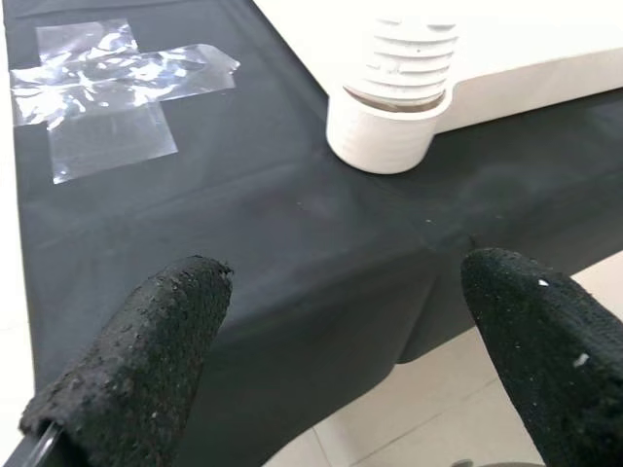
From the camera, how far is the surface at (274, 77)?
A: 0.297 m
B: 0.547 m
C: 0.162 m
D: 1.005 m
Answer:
A: 0.297 m
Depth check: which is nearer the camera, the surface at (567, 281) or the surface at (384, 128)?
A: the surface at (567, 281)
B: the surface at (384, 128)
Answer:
A: the surface at (567, 281)
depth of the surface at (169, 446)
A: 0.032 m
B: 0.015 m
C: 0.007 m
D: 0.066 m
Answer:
D: 0.066 m
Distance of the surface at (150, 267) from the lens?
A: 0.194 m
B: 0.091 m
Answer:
A: 0.194 m
